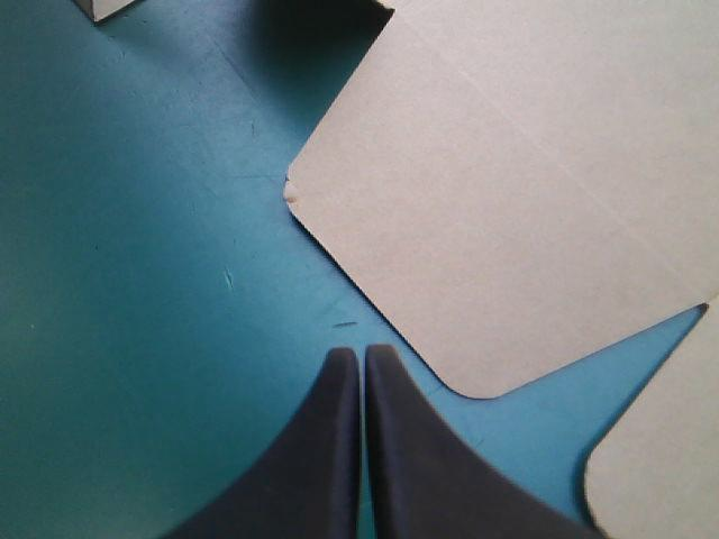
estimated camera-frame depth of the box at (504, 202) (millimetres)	236
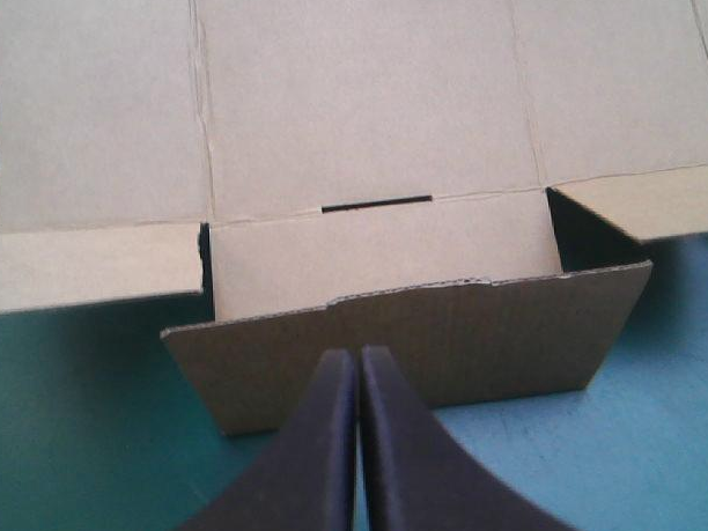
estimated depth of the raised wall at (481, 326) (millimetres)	248
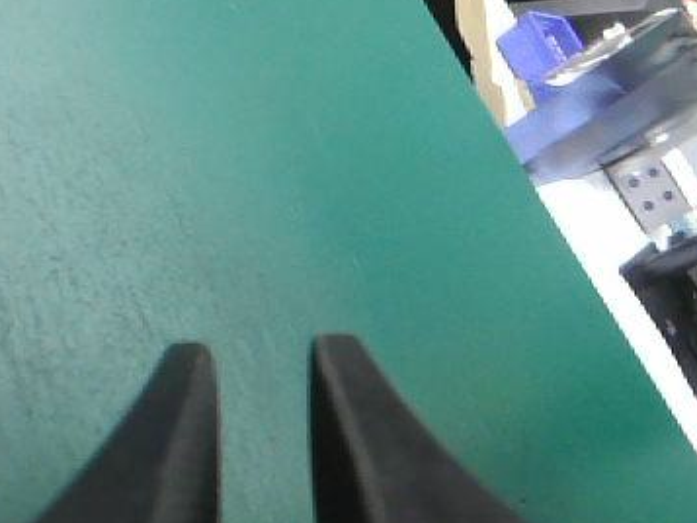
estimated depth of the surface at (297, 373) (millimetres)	491
